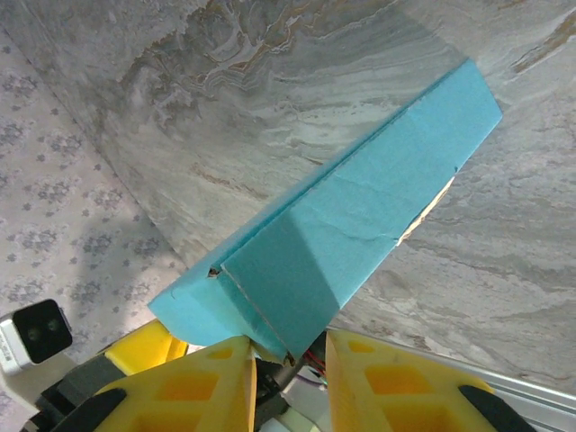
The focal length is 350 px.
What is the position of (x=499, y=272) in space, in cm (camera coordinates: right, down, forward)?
(11.4, 3.0, 18.8)

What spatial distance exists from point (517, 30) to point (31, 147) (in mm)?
707

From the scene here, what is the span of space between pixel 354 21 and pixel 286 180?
5.25 inches

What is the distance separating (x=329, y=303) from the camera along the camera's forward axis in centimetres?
9.5

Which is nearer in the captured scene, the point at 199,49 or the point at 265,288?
the point at 265,288

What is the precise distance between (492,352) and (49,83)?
69.3cm

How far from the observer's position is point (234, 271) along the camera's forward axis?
83 millimetres

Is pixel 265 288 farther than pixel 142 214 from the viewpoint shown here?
No

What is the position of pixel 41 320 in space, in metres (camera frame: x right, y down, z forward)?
(-0.186, 0.079, 0.262)

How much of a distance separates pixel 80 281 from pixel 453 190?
2.124 feet

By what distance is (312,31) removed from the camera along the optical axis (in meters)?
0.177

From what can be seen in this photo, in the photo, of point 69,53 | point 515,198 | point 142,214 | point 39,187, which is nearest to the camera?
point 515,198

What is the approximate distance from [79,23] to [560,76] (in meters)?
0.416

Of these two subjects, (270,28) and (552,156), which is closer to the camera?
(552,156)

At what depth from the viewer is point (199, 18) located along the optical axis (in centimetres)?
22.8

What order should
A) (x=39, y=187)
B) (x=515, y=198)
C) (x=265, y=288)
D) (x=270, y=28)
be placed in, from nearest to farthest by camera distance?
1. (x=265, y=288)
2. (x=515, y=198)
3. (x=270, y=28)
4. (x=39, y=187)

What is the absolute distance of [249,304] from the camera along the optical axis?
0.276ft

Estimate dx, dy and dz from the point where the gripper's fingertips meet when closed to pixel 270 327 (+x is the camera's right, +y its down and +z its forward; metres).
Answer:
(-0.006, -0.008, -0.007)

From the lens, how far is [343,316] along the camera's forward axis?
1.152 ft

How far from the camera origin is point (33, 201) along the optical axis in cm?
59.2

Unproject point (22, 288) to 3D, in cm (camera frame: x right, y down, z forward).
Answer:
(-44.0, 11.9, 57.3)

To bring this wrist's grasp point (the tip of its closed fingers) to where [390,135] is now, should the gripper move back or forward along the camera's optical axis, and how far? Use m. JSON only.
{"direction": "forward", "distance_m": 0.020}

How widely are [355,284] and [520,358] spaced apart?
7.26 inches

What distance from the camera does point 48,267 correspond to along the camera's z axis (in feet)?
1.953

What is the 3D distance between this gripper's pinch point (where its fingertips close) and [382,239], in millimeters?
41

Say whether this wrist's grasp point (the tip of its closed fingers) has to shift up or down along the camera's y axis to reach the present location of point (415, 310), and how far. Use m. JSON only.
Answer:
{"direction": "down", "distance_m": 0.035}

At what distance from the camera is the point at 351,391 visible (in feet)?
0.202
